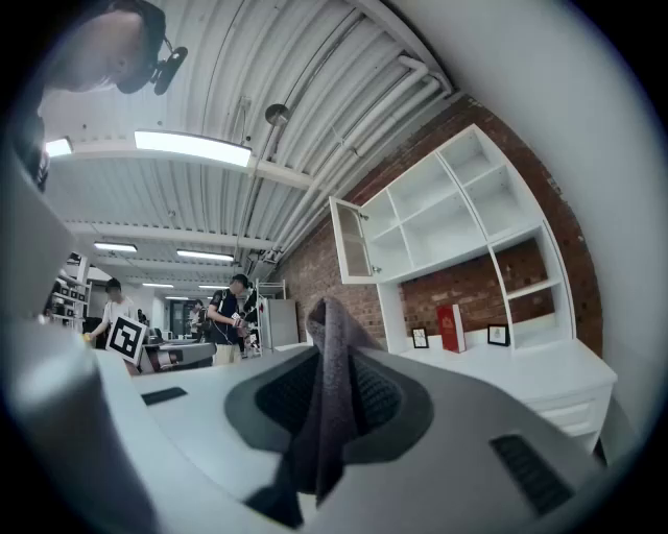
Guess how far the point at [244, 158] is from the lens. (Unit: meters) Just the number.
1.20
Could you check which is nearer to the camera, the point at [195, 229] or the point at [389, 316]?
point at [389, 316]
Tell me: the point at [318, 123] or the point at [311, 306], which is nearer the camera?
point at [318, 123]
